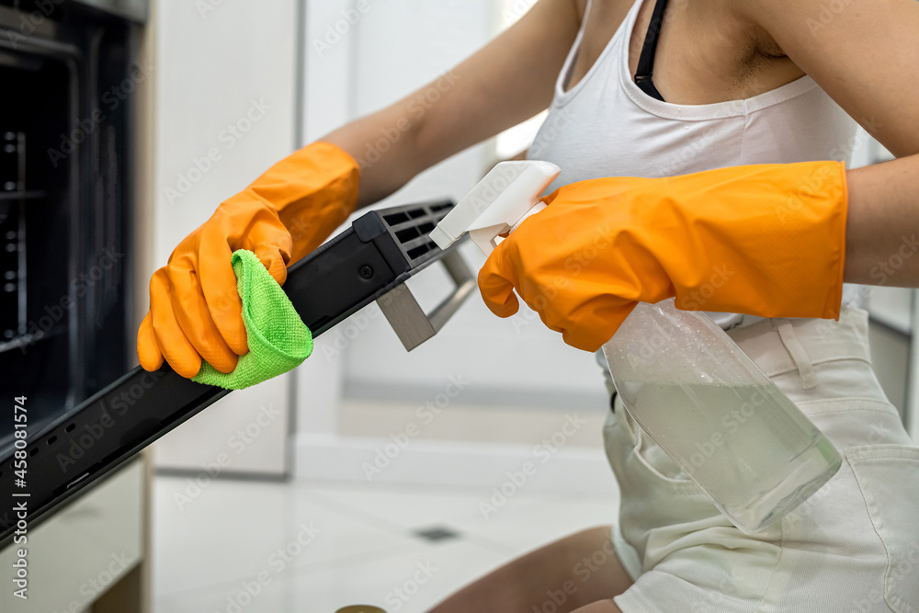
Q1. How much is the width of the spray bottle at 679,379 in meters? Roughly is fine.
A1. 0.08

Q2. How long would a straight line from the white spray nozzle at 497,203 to the green microfiber cloth at 261,330 be in meters? Roughly is fine.
A2. 0.15

Q3. What would the spray bottle at 679,379 measure tip to tip in meters? Roughly is fine.
A3. 0.28

Q4. Tell me the width of the white spray nozzle at 497,203 in the real world. (Unit: meters) Roughly is fine.
A4. 0.03

